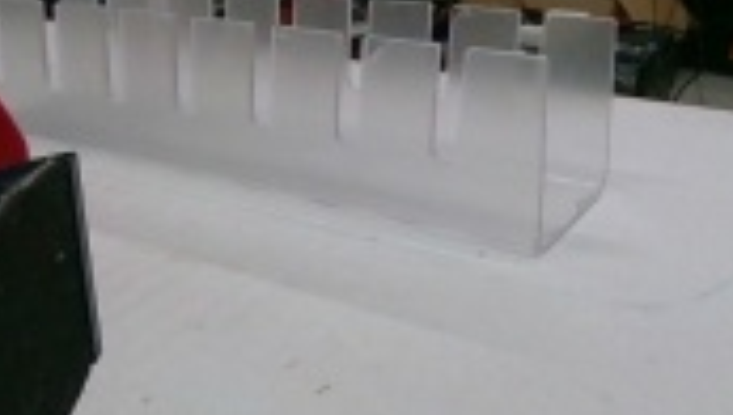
How far away from the viewer does the spot at (680, 74) sit?
a: 1217 mm
b: 2590 mm
b
Distance of the spot at (19, 205) relative to the spot at (146, 86)?
a: 419 mm
b: 210 mm
c: 297 mm
c
camera to the spot at (27, 332) distance pls
a: 87 mm
b: 176 mm
a
farther from camera: the spot at (146, 86) or the spot at (19, 205)?
a: the spot at (146, 86)
b: the spot at (19, 205)
a
